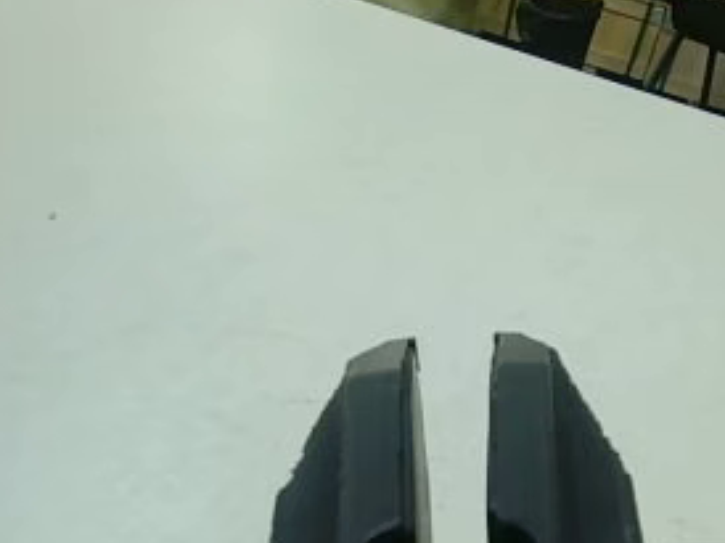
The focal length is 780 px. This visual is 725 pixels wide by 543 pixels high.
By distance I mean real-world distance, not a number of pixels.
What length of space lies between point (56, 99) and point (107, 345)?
0.20m

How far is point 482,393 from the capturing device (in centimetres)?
28.2

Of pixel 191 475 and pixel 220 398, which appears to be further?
pixel 220 398

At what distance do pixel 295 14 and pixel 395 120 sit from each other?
0.565 ft

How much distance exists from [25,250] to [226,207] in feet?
0.28

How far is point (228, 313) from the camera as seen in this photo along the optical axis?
0.31m

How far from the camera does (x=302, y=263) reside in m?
0.34

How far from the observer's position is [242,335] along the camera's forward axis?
0.975ft

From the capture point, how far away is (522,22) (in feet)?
8.67

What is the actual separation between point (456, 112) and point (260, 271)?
217 millimetres

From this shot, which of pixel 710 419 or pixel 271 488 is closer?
pixel 271 488

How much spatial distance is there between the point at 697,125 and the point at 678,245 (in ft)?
0.59

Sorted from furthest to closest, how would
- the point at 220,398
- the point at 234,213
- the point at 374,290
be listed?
the point at 234,213 → the point at 374,290 → the point at 220,398

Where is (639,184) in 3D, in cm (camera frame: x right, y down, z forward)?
(15.9, -5.1, 44.8)

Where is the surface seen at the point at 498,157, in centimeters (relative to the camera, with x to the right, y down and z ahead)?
(7.7, -6.4, 45.2)

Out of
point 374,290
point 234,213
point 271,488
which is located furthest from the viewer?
point 234,213

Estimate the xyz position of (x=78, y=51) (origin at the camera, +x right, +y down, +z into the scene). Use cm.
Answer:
(-16.0, -12.3, 49.7)

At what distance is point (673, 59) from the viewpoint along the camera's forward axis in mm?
2464

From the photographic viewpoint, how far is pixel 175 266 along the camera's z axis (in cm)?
32.9

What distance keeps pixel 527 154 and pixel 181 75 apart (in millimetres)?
205

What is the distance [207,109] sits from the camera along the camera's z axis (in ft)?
1.49

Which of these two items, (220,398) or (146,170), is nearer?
(220,398)

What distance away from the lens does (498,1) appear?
9.294 feet
